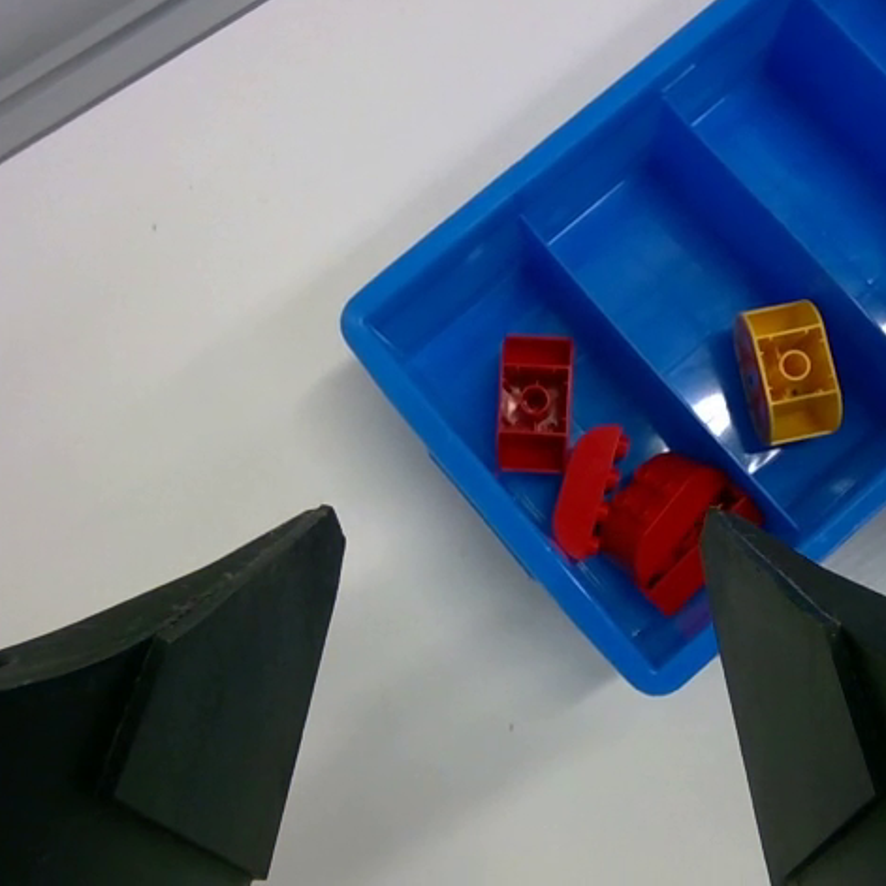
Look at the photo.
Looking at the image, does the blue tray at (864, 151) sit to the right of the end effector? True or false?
True.
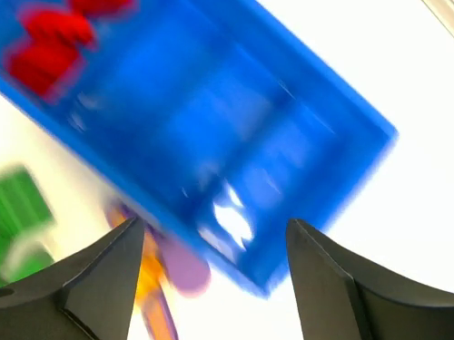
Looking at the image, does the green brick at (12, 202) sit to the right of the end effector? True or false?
False.
